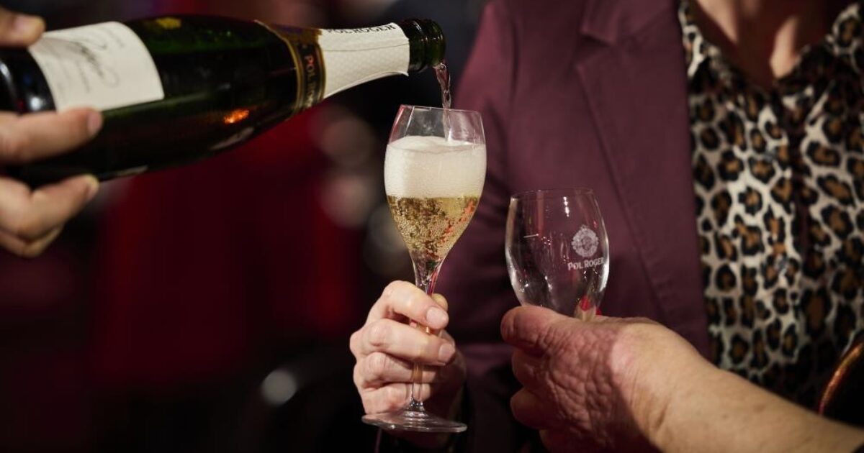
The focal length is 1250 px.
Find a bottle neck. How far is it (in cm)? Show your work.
Pixel: (363, 53)
Edges: (299, 60), (444, 44)
Size in the image = sqrt((444 - 299)**2 + (60 - 44)**2) = 146 px
Physical size ~ 9.5 cm
Distance from the camera = focal length * physical size / size in the image = 1250 * 9.5 / 146 = 81.3 cm
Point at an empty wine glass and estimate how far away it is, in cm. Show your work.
Pixel: (558, 250)
Edges: (543, 190), (574, 316)
Size in the image = sqrt((574 - 543)**2 + (316 - 190)**2) = 130 px
Physical size ~ 8.2 cm
Distance from the camera = focal length * physical size / size in the image = 1250 * 8.2 / 130 = 78.8 cm
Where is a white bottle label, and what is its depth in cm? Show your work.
Pixel: (96, 67)
Edges: (31, 53), (160, 79)
Size in the image = sqrt((160 - 31)**2 + (79 - 53)**2) = 132 px
Physical size ~ 7.2 cm
Distance from the camera = focal length * physical size / size in the image = 1250 * 7.2 / 132 = 68.2 cm
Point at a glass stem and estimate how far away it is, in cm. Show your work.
Pixel: (428, 287)
Edges: (415, 410), (428, 262)
Size in the image = sqrt((428 - 415)**2 + (410 - 262)**2) = 149 px
Physical size ~ 10.2 cm
Distance from the camera = focal length * physical size / size in the image = 1250 * 10.2 / 149 = 85.6 cm
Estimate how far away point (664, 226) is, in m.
1.026
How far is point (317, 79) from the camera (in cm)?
81.1
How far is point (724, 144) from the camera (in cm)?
105.4
